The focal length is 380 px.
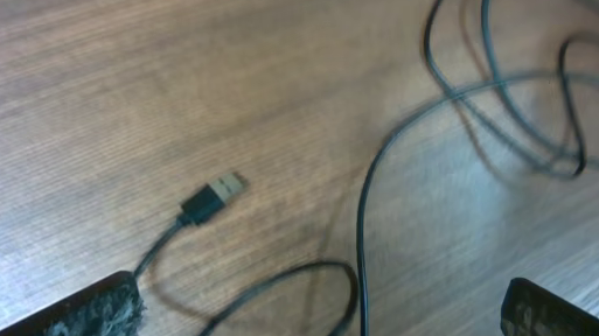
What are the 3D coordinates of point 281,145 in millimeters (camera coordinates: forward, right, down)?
(208, -9, -12)

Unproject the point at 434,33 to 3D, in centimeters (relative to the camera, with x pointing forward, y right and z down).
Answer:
(23.8, 8.8, -8.8)

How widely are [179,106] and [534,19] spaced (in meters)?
0.246

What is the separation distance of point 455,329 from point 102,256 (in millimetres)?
183

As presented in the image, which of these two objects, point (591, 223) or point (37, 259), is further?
point (591, 223)

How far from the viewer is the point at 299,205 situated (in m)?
0.202

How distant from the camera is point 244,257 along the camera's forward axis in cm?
19.3

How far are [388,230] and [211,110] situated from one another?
0.116 meters

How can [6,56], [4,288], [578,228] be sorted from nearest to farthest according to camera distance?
[4,288], [6,56], [578,228]

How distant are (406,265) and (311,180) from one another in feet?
0.229

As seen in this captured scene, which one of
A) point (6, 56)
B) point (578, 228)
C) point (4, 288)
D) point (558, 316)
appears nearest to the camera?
point (558, 316)

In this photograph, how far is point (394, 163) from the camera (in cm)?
21.5

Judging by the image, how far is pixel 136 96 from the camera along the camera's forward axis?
0.667 feet

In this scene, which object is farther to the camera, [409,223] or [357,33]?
[357,33]

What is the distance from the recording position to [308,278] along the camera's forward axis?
195 mm

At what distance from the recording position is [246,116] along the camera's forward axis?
209mm

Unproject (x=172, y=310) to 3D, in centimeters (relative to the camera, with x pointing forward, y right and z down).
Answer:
(18.3, -5.9, 6.7)

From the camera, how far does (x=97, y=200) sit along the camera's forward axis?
19.0cm

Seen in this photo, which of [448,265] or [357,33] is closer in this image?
[448,265]

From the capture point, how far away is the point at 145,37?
0.691ft

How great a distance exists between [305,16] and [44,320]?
203 mm

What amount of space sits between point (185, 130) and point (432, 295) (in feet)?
0.522

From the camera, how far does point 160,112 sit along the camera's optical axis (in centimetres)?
20.3
